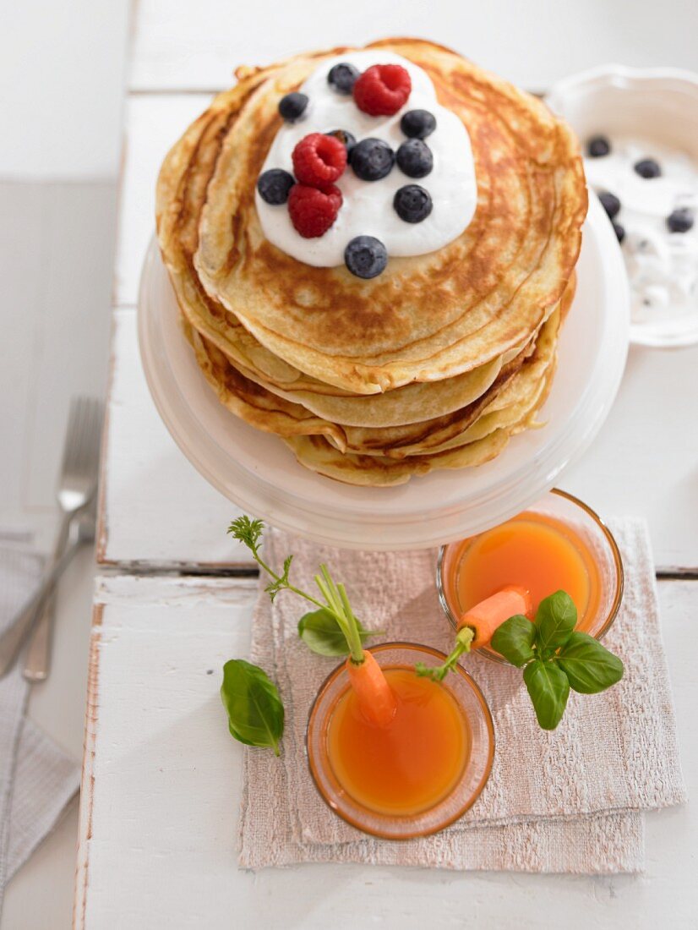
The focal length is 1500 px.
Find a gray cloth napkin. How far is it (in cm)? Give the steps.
Location: (529, 768)
Endpoints: (287, 713), (678, 757)
Apparent size = √((678 − 287)² + (757 − 713)²) = 393 px
Real size ≈ 23.3 cm
Distance = focal length × real size ÷ apparent size = 1500 × 23.3 ÷ 393 = 88.9 cm
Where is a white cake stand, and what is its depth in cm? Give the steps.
Location: (421, 498)
Endpoints: (183, 449), (614, 397)
Apparent size = √((614 − 183)² + (449 − 397)²) = 434 px
Real size ≈ 24.7 cm
Distance = focal length × real size ÷ apparent size = 1500 × 24.7 ÷ 434 = 85.4 cm
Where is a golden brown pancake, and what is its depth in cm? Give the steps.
Location: (399, 322)
Endpoints: (168, 270), (569, 299)
Apparent size = √((569 − 168)² + (299 − 270)²) = 402 px
Real size ≈ 22.0 cm
Distance = focal length × real size ÷ apparent size = 1500 × 22.0 ÷ 402 = 82.1 cm
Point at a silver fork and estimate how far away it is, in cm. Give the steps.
Location: (68, 506)
Endpoints: (33, 679), (91, 400)
Apparent size = √((91 − 33)² + (679 − 400)²) = 285 px
Real size ≈ 20.2 cm
Distance = focal length × real size ÷ apparent size = 1500 × 20.2 ÷ 285 = 106.3 cm
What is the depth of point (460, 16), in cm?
107.5
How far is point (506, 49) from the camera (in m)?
1.064
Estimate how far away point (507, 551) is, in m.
0.910
